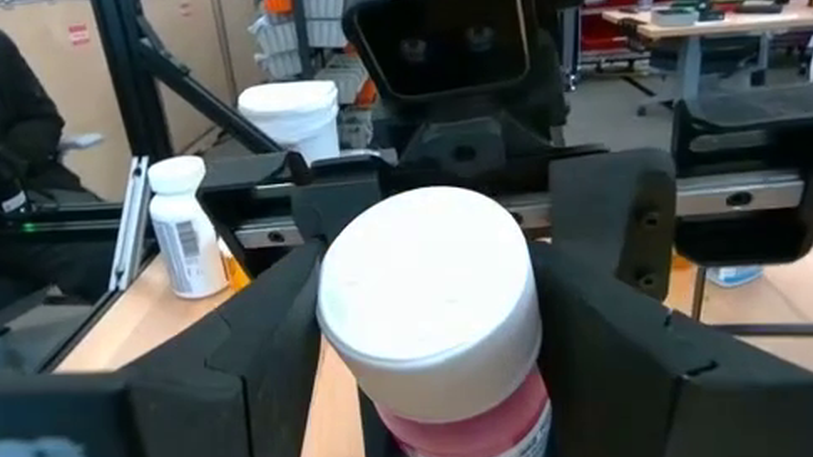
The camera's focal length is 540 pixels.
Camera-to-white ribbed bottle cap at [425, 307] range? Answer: 85 mm
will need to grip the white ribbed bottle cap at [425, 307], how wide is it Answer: 35 mm
